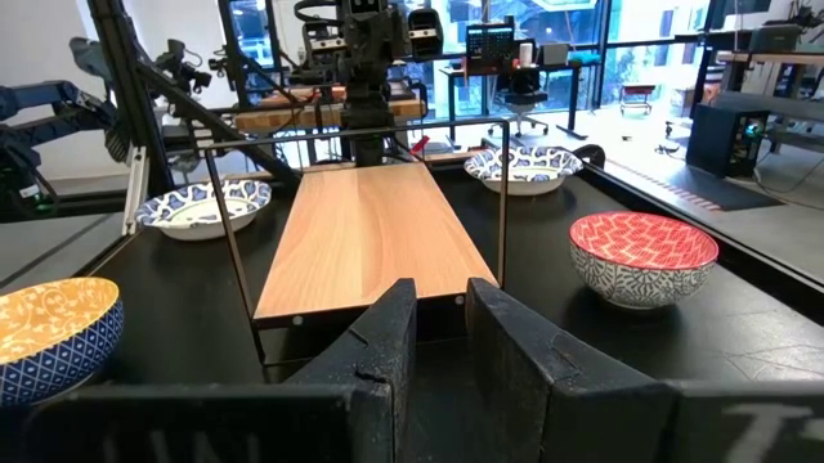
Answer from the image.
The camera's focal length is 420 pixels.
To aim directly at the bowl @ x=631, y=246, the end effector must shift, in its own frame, down.
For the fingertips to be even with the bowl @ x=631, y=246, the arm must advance 30 cm.
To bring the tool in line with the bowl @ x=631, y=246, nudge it right.
